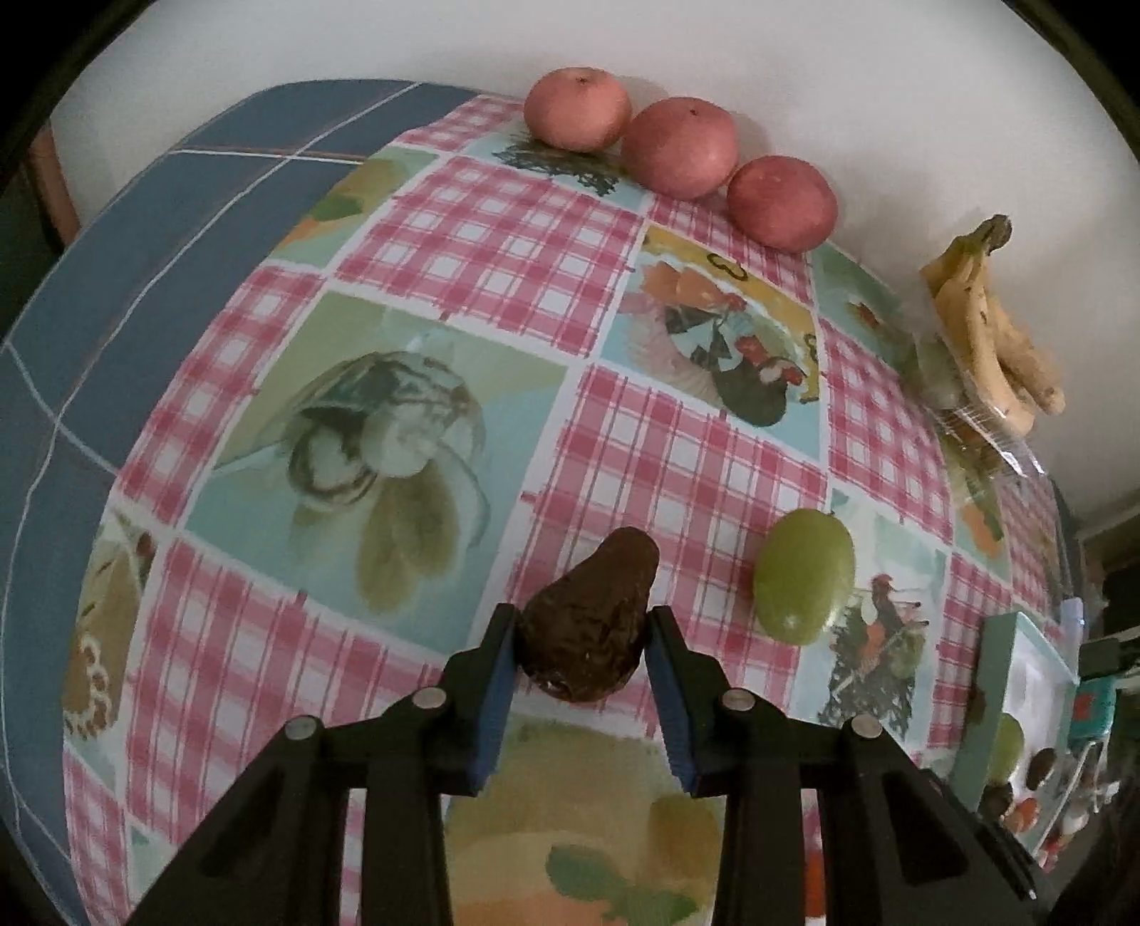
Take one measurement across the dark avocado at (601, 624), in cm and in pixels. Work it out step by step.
Actual span ≈ 3.1 cm
Edge pixels: (562, 574), (636, 668)
Apparent span = √((636 − 562)² + (668 − 574)²) = 120 px
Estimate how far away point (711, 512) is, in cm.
16.8
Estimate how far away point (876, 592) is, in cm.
18.1
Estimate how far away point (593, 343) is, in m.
0.176
